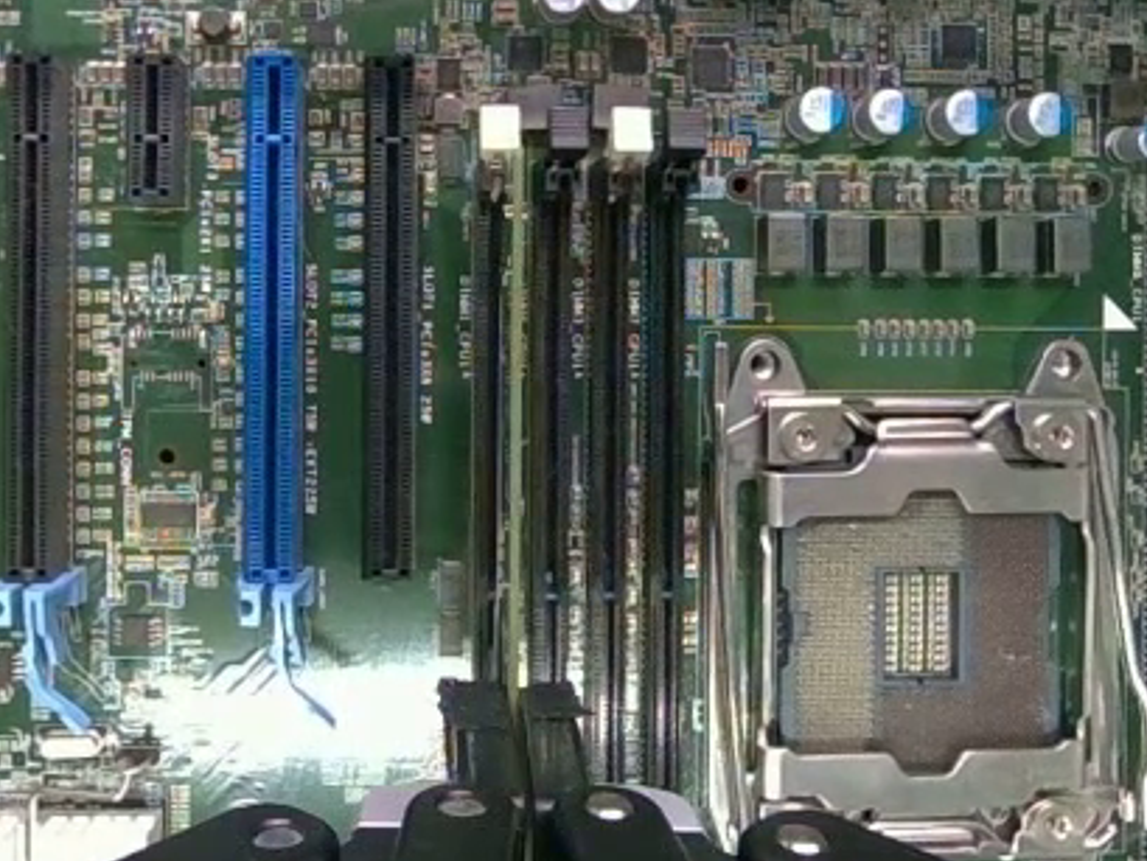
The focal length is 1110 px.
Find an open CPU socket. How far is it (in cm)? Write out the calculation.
Pixel: (924, 601)
Endpoints: (704, 617), (1134, 621)
Size in pixels = √((1134 - 704)² + (621 - 617)²) = 430 px
Actual size ≈ 7.7 cm
Distance = focal length · actual size / size in pixels = 1110 · 7.7 / 430 = 19.9 cm
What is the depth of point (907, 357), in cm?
20.1
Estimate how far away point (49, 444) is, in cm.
19.4
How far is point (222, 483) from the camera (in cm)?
19.7
